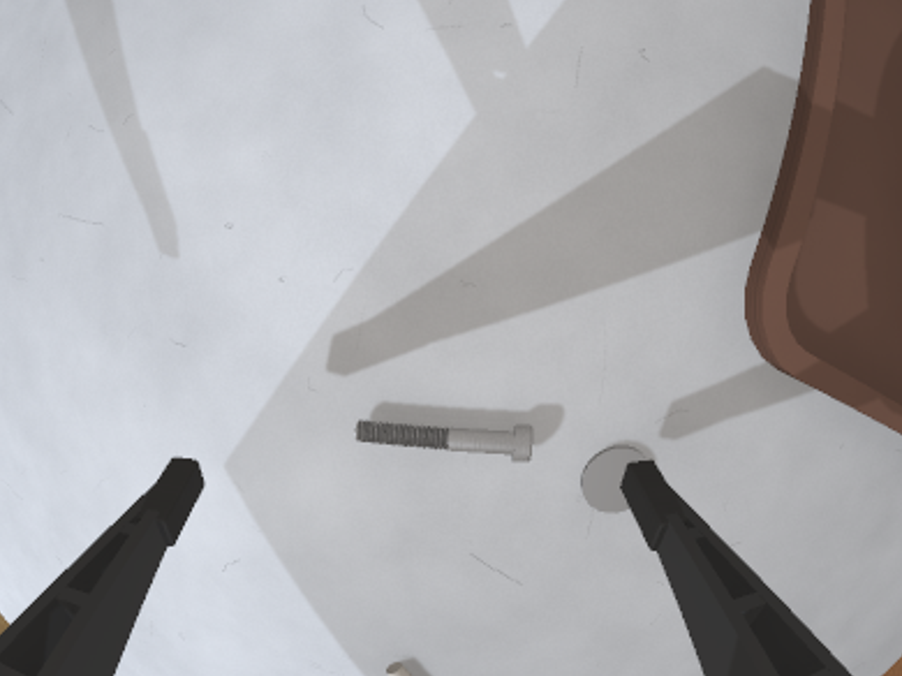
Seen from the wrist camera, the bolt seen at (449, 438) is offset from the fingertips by 0.9 cm to the right.
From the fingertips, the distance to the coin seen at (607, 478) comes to 5.2 cm.
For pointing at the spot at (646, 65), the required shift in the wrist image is up.
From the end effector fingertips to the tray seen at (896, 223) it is 15.1 cm.
